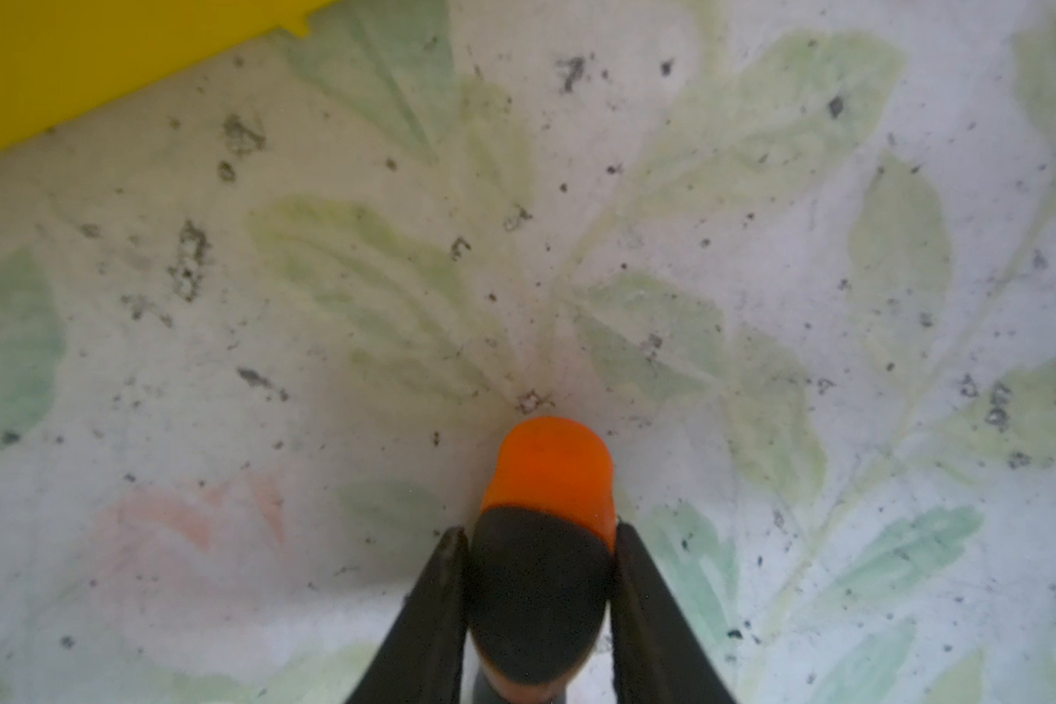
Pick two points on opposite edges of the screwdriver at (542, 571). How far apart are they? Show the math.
Real size ≈ 2.4 cm
Edges: (469, 566), (612, 577)
Apparent size = √((612 − 469)² + (577 − 566)²) = 143 px
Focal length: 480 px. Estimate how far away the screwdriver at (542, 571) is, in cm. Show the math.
Distance = focal length × real size / apparent size = 480 × 2.4 / 143 = 8.1 cm
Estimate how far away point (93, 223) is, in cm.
7.7
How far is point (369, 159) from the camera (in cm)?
8.2
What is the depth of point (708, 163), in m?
0.091
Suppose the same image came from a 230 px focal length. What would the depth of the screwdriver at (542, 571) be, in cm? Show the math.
Distance = focal length × real size / apparent size = 230 × 2.4 / 143 = 3.9 cm
